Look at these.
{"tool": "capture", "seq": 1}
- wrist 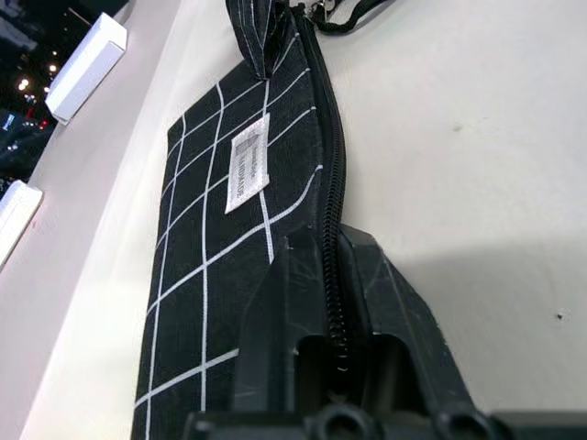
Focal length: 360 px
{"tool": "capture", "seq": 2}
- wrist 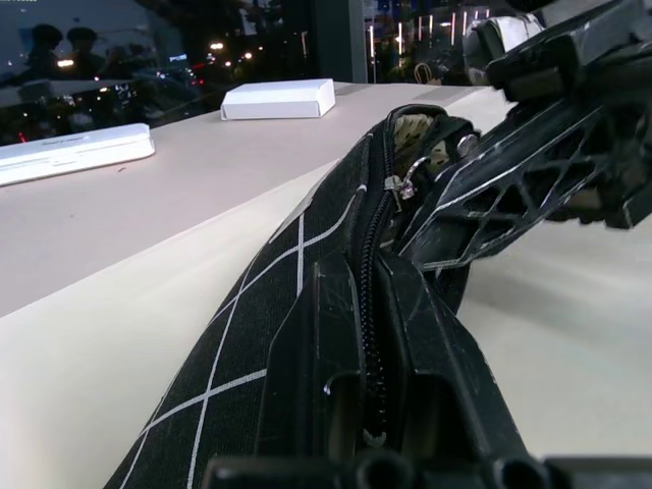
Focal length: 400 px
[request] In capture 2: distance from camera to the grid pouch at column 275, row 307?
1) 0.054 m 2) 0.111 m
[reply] 2
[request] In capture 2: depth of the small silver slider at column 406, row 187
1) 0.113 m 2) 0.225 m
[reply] 1
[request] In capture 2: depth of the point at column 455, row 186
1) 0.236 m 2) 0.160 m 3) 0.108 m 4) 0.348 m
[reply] 3
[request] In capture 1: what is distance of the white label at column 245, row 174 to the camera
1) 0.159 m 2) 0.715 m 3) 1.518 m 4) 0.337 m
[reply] 1
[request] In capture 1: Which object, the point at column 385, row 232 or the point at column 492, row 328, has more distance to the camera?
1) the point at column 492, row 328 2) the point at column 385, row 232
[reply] 2
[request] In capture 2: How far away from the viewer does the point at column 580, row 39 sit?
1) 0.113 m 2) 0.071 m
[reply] 1
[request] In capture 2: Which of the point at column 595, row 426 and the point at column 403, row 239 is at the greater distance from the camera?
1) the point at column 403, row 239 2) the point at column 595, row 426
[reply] 2
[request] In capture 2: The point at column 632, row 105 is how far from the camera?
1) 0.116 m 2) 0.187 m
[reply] 1
